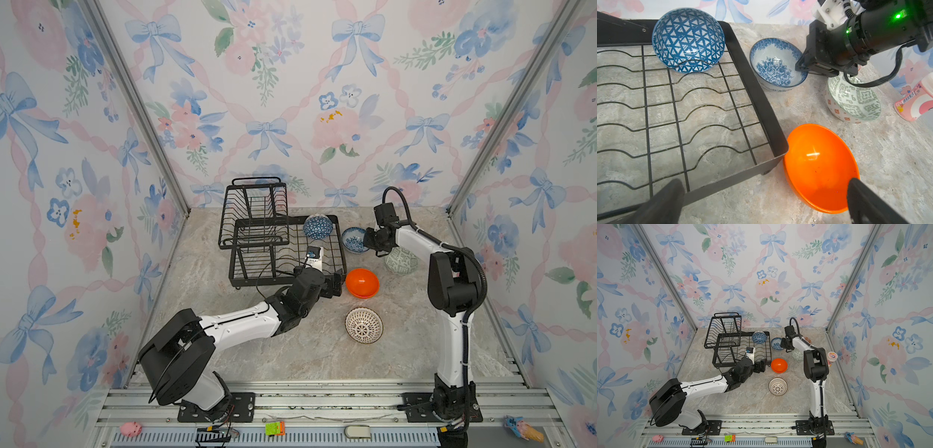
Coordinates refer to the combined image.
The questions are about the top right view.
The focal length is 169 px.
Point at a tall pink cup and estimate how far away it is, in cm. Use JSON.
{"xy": [927, 97], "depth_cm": 38.0}
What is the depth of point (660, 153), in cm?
23.7
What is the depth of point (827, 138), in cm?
27.5
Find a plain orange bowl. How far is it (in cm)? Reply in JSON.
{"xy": [817, 165], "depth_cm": 27.3}
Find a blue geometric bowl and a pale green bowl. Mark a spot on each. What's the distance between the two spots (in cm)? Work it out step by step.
Blue geometric bowl: at (688, 40), depth ≈ 32.5 cm
Pale green bowl: at (856, 97), depth ≈ 39.4 cm
Difference across the image ≈ 37.7 cm
Depth difference = 39.4 − 32.5 = 6.9 cm
Distance = √(difference across the image² + depth difference²) = √(37.7² + 6.9²) = 38.3 cm
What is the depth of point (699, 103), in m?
0.30
